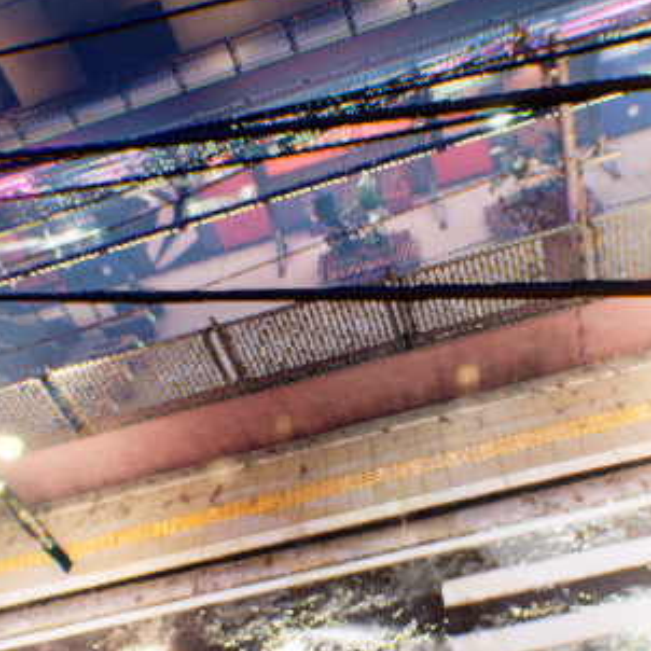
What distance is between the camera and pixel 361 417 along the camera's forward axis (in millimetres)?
10267

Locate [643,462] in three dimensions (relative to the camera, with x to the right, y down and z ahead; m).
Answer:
(3.92, 1.72, 8.14)

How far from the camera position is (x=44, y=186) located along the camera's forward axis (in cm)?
2562

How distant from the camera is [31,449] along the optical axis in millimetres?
10551

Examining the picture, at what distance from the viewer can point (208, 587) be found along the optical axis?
28.9ft

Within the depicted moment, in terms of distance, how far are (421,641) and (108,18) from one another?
49939mm

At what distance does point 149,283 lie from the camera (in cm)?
3442

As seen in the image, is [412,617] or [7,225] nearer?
[412,617]

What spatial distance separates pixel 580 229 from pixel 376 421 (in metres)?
3.90

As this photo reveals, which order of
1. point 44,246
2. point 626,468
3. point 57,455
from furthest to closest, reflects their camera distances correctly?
point 44,246
point 57,455
point 626,468

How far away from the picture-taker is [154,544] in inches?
376

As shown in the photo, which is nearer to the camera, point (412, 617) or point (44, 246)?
point (412, 617)

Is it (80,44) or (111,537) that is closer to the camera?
(111,537)

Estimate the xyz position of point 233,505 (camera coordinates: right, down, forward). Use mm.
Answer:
(-1300, 2640, 9714)

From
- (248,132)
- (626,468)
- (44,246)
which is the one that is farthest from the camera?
(44,246)

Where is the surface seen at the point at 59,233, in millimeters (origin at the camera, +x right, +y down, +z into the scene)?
(-12314, -3937, 33776)

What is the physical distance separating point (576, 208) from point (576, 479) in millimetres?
4549

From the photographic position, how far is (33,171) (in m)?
32.3

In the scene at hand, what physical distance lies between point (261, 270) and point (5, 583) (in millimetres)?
22576

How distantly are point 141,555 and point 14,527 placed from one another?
282 cm

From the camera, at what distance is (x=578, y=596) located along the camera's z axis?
7004mm

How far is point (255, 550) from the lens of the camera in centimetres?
893

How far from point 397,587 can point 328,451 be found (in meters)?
2.65
